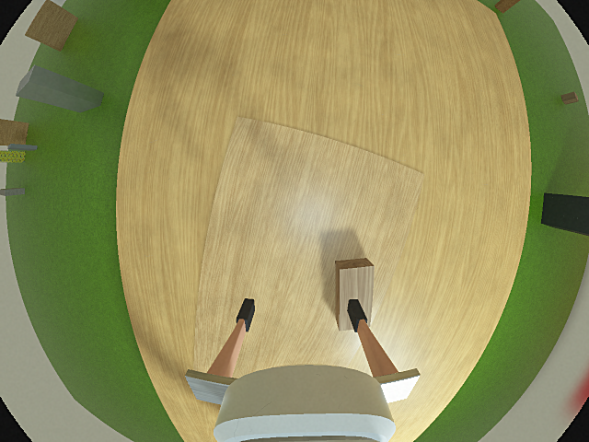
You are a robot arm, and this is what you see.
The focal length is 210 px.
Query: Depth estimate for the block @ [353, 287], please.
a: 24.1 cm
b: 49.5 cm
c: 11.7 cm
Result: a: 24.1 cm
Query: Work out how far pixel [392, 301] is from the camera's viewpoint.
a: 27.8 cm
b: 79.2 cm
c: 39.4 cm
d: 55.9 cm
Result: a: 27.8 cm
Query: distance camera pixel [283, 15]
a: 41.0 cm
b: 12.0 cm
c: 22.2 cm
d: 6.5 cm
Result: c: 22.2 cm
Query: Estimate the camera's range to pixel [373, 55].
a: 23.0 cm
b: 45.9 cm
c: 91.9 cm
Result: a: 23.0 cm
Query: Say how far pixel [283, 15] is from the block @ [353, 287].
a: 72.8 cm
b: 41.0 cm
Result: b: 41.0 cm
